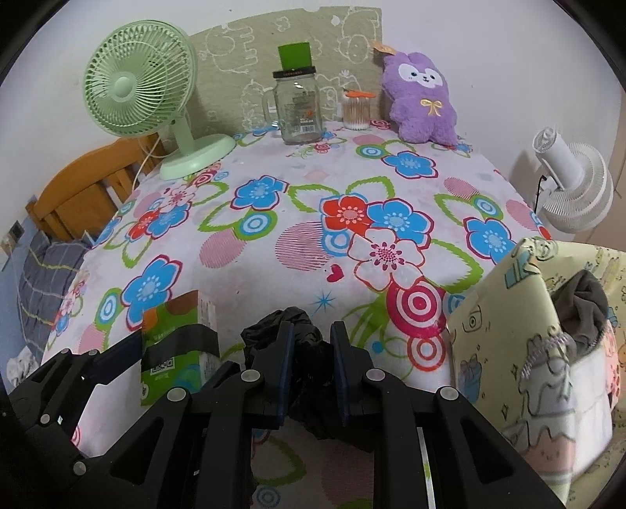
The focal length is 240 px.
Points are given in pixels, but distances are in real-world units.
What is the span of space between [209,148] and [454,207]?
16.63 inches

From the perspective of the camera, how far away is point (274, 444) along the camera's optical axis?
12.1cm

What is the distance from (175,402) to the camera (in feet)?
0.199

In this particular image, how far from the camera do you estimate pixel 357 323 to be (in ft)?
0.558

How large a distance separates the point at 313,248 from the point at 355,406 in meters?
0.166

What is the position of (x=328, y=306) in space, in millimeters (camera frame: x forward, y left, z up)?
(182, -13, -29)

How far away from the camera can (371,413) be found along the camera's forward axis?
6.4 centimetres

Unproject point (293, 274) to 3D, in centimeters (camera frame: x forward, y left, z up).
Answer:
(20.4, 1.5, -0.5)

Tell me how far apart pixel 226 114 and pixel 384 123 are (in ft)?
1.172

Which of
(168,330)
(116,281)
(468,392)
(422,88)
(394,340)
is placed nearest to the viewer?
(468,392)

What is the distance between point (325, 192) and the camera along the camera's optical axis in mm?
277

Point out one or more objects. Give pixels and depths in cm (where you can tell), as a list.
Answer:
- crumpled black bag (290,319)
- pale yellow cartoon fabric bin (501,333): 7.9 cm
- green desk fan (137,86)
- glass jar (297,110)
- white fan (575,188)
- purple plush toy (421,98): 31.2 cm

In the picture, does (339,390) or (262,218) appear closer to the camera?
(339,390)

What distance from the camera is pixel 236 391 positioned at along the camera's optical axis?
69 millimetres

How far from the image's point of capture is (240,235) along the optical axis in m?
0.246

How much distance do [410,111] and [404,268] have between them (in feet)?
1.042

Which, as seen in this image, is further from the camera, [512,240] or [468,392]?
[512,240]

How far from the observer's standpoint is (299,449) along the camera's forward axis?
11.9 centimetres
